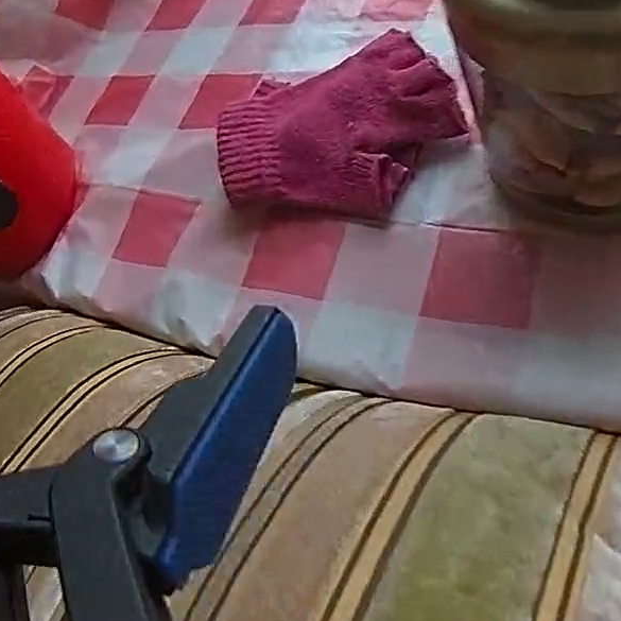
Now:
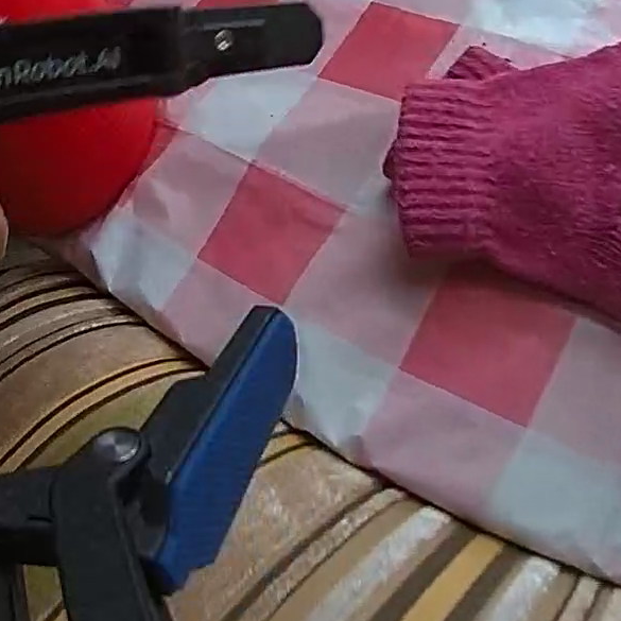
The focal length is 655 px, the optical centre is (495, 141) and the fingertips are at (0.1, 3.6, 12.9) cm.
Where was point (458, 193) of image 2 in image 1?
[255, 160]
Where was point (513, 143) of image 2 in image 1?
[288, 124]
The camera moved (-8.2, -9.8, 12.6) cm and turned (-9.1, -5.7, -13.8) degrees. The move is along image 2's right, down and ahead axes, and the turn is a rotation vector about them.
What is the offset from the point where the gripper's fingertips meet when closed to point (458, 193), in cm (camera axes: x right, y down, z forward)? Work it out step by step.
In image 1: (255, 160)
Lens distortion: small
With the camera's turn undone = (255, 160) rotated by (9.1, 5.7, 13.8) degrees = (338, 8)
Parallax in y = 8 - 193 = -185 px
Pixels from centre = 8 - 141 = -133 px
Depth = (focal length * move down - pixels from centre * move ahead) / parallax = (655 * (-9.8) - (-133) * 12.6) / (-185) = (-6419 - (-1675.8)) / (-185) = -4743.2 / (-185) = 25.6 cm
Right of the camera = (x - centre x) * depth / focal length = (458 - 495) * 25.6 / 655 = -1.4 cm
Down from the camera = (y - centre y) * depth / focal length = (193 - 141) * 25.6 / 655 = 2.0 cm
Offset = (right, down, depth) - fingertips = (-1.4, 2.0, 25.6) - (0.1, 3.6, 12.9) = (-1.5, -1.6, 12.7) cm
Is that point where the fingertips would close? no
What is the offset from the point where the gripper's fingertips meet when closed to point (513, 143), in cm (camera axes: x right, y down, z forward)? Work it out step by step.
In image 1: (288, 124)
Lens distortion: small
With the camera's turn undone = (288, 124) rotated by (9.1, 5.7, 13.8) degrees = (376, -20)
Parallax in y = -20 - 143 = -163 px
Pixels from centre = -20 - 141 = -161 px
Depth = (focal length * move down - pixels from centre * move ahead) / parallax = (655 * (-9.8) - (-161) * 12.6) / (-163) = (-6419 - (-2028.6)) / (-163) = -4390.4 / (-163) = 26.9 cm
Right of the camera = (x - centre x) * depth / focal length = (513 - 495) * 26.9 / 655 = 0.7 cm
Down from the camera = (y - centre y) * depth / focal length = (143 - 141) * 26.9 / 655 = 0.1 cm
Offset = (right, down, depth) - fingertips = (0.7, 0.1, 26.9) - (0.1, 3.6, 12.9) = (0.6, -3.5, 14.0) cm
Is that point where the fingertips would close? no
